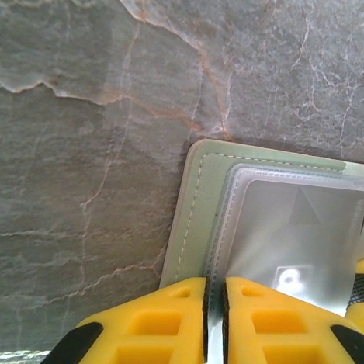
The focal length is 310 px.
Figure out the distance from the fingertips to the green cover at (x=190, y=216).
1 inch
